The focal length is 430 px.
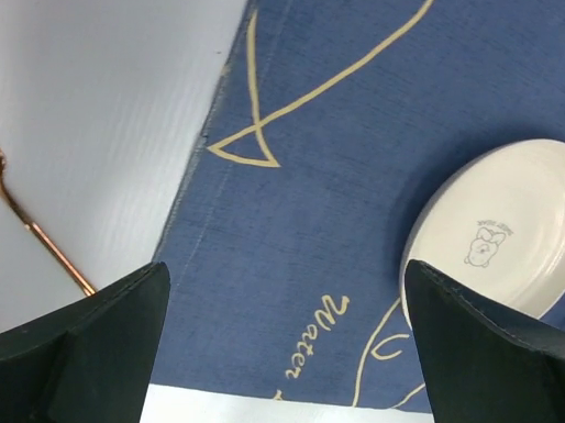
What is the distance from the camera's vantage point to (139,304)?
12.0 centimetres

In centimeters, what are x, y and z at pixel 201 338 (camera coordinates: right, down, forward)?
(-6.1, 9.6, 32.1)

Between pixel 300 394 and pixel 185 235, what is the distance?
0.626 feet

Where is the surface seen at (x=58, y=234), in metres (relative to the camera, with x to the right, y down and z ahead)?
(-0.137, 0.014, 0.261)

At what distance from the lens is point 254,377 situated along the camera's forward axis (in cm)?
35.2

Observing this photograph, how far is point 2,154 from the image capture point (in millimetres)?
234

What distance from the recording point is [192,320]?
31.3cm

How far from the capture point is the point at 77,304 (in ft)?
0.337

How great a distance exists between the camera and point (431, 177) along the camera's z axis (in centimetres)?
32.9

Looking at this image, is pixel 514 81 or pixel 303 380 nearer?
pixel 514 81

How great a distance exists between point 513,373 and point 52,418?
84 millimetres

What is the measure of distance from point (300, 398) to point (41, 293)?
0.230 m

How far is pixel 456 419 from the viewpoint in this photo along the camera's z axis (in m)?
0.103

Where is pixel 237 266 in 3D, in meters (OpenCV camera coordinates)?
(-0.032, 0.039, 0.306)

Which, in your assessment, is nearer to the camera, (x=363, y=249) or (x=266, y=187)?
(x=266, y=187)

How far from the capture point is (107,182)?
0.845ft

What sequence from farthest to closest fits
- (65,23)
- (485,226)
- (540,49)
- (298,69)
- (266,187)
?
1. (485,226)
2. (540,49)
3. (266,187)
4. (298,69)
5. (65,23)

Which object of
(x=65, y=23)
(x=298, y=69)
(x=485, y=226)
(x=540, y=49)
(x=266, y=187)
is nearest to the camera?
(x=65, y=23)

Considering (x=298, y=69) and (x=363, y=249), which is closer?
(x=298, y=69)

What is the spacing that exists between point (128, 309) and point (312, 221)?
20.9 cm

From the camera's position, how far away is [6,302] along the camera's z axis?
0.267 m

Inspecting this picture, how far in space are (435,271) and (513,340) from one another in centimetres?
5.1

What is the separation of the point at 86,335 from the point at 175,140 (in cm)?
18.6
